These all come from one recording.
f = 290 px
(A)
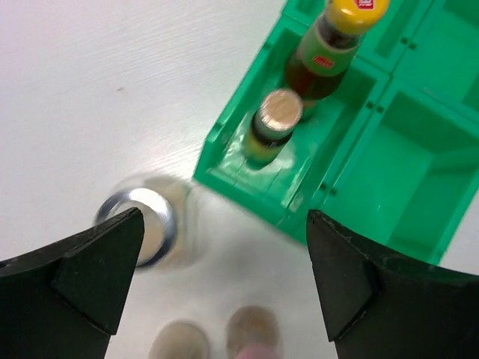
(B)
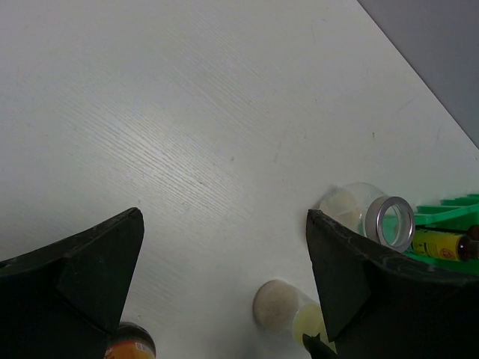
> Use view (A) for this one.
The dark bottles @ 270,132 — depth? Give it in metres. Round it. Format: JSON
{"estimate_m": 0.20}
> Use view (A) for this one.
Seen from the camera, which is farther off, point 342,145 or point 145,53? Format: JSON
{"estimate": "point 145,53"}
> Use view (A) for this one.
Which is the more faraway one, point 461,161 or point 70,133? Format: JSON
{"estimate": "point 70,133"}
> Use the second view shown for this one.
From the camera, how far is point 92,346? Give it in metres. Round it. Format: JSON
{"estimate_m": 0.10}
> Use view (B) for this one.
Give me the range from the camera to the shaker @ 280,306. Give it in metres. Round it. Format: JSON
{"estimate_m": 0.34}
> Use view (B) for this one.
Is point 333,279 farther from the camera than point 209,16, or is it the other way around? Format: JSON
{"estimate": "point 209,16"}
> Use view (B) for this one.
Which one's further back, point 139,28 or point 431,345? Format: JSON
{"estimate": "point 139,28"}
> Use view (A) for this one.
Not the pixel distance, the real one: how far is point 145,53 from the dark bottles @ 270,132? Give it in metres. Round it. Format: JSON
{"estimate_m": 0.23}
